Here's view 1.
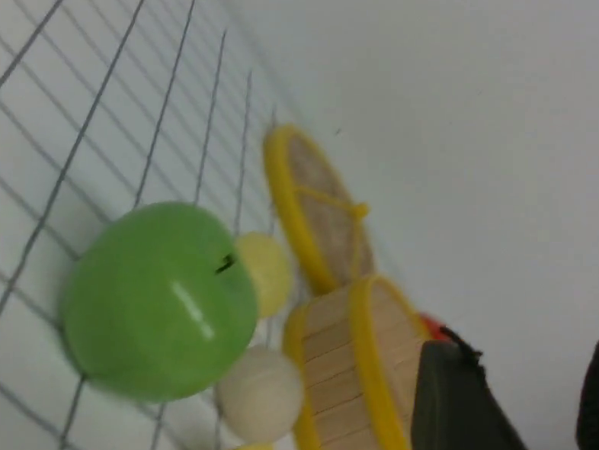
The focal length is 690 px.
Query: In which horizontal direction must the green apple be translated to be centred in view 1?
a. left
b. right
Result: b
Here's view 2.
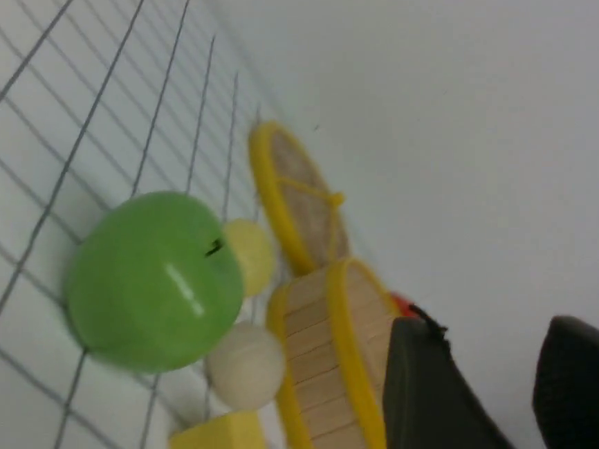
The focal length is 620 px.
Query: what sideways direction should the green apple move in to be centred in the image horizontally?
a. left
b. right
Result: b
